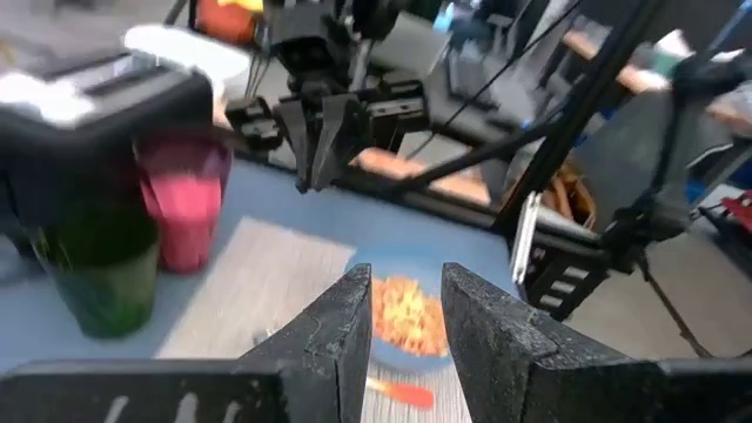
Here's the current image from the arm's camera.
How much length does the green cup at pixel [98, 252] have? 11.9cm
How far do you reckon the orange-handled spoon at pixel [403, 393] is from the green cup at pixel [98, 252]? 33.6cm
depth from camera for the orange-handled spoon 40.4cm
